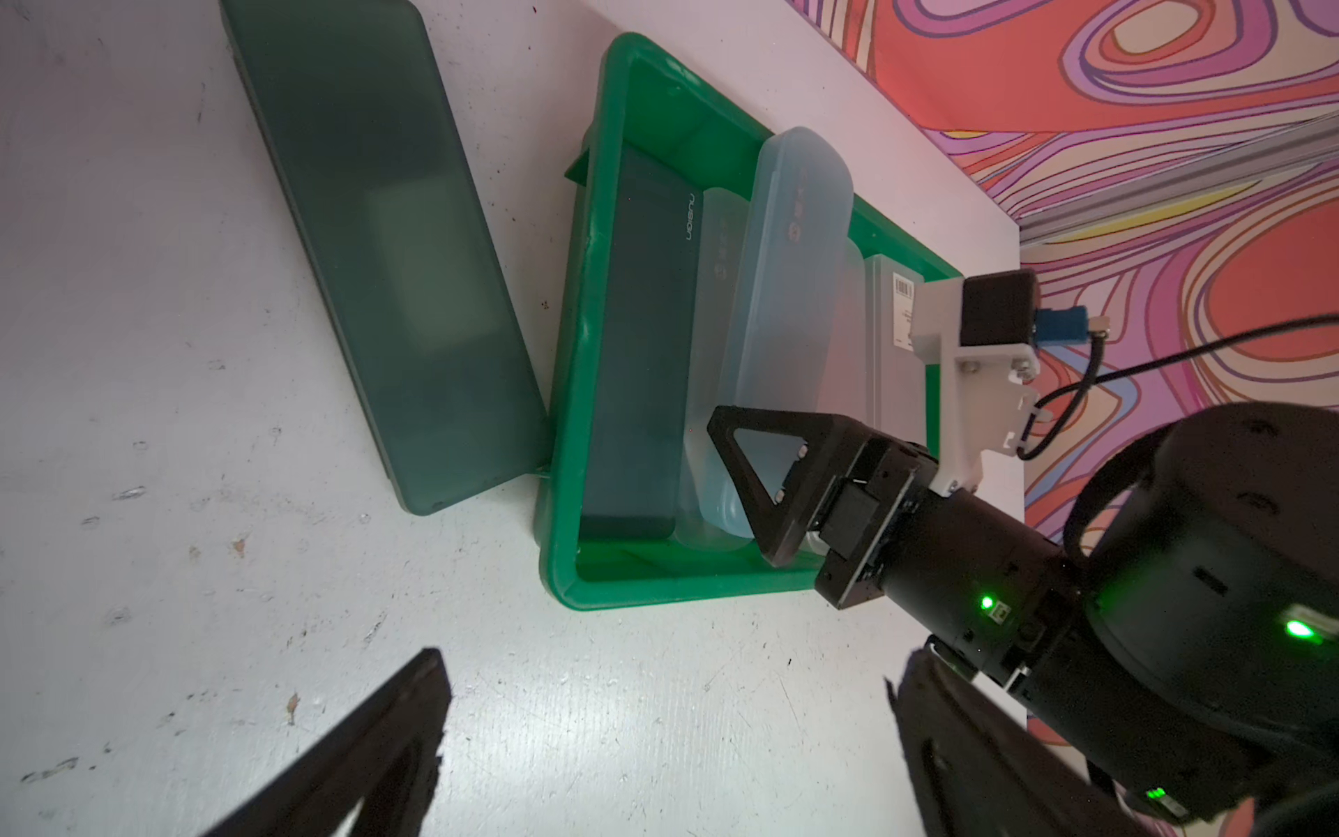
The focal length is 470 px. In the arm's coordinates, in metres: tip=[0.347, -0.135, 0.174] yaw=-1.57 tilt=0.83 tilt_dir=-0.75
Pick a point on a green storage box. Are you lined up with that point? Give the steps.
Green storage box: at (662, 111)
Spot straight below the gripper: (471, 555)
Error right in the image ≈ 0.076 m
Error up in the image ≈ 0.214 m
Image right, in the arm's axes = (cos(yaw), sin(yaw)) = (cos(-1.57), sin(-1.57)) = (0.001, -1.000)
Image up, in the arm's axes = (-sin(yaw), cos(yaw)) = (1.000, 0.001)
Move = error right × image right + error up × image up = 0.076 × (0.001, -1.000) + 0.214 × (1.000, 0.001) = (0.214, -0.076) m
Goal = tip + move = (0.347, -0.135) + (0.214, -0.076) = (0.561, -0.211) m
Length of the move = √(0.214² + (-0.076)²) = 0.227 m
Lined up (within 0.02 m)? 0.227 ≥ 0.02, so no
